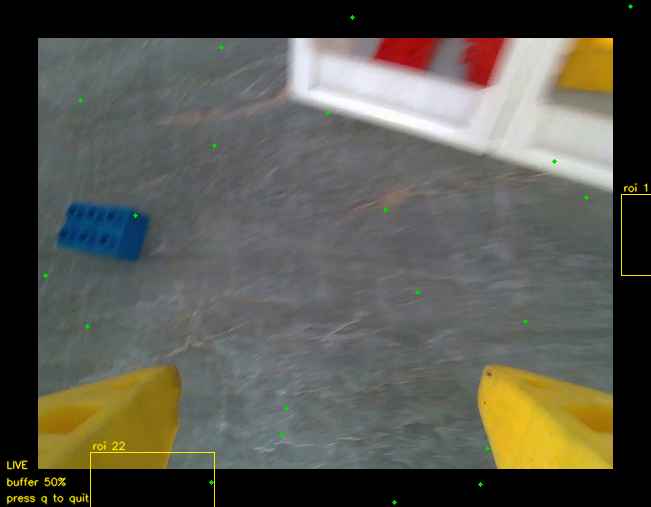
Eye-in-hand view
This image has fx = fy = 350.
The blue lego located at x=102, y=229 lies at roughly 8.9 in from the camera.
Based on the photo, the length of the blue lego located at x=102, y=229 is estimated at 2.0 in.
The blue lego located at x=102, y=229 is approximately 1.2 in in width.
